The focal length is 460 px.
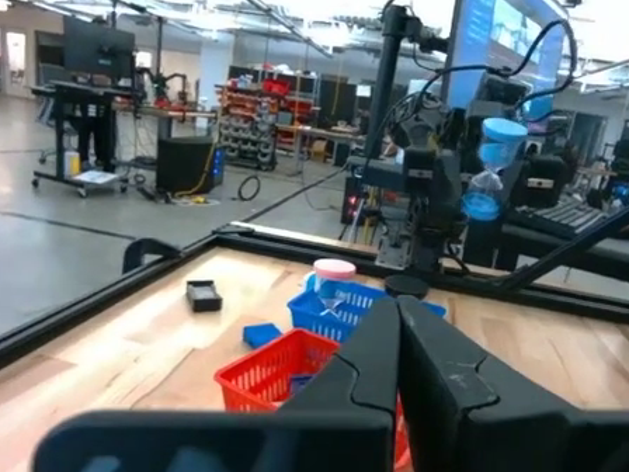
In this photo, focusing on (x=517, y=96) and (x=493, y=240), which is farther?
(x=493, y=240)

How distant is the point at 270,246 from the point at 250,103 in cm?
448.4

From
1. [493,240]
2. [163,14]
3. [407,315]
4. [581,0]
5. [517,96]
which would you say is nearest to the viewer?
[407,315]

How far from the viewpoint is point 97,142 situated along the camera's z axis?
4445 millimetres

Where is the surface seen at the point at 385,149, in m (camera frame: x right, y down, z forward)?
(0.193, -0.232, 1.211)

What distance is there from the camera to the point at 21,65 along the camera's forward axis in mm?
5300

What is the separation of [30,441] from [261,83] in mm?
4922

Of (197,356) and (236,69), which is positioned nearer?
(197,356)

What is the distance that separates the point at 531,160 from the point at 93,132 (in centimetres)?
462.9

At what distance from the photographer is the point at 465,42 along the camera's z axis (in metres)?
0.962

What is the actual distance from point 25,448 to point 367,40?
4871 millimetres

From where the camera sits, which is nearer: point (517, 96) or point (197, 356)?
point (197, 356)

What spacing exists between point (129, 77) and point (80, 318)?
4.118 metres

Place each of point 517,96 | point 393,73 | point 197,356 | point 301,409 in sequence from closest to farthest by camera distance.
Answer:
point 301,409
point 197,356
point 517,96
point 393,73

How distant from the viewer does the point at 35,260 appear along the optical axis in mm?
2719

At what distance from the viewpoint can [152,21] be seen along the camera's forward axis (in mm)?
4920

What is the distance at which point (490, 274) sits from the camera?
0.810 meters

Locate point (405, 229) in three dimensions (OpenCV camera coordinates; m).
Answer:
(0.156, -0.011, 0.771)

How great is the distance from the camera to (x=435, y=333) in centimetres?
8.1

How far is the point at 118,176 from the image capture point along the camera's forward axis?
436.6 cm

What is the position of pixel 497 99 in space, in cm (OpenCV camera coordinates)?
(23.4, -17.5, 56.0)

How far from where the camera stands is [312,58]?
4.837m

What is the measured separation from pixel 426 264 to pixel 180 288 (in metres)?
0.382
